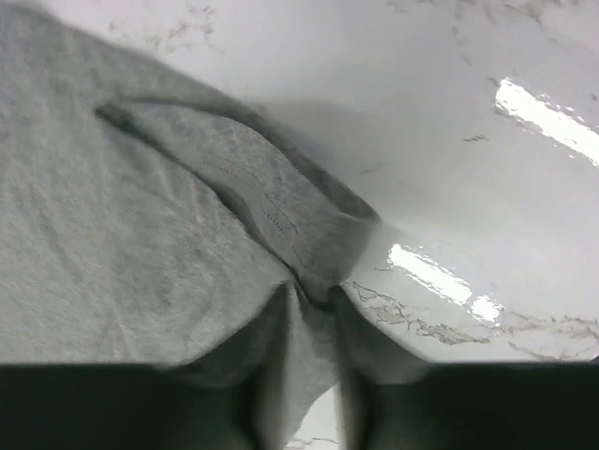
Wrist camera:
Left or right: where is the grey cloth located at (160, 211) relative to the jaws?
I'm going with left.
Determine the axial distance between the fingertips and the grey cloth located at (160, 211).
Roughly 6.9 cm.
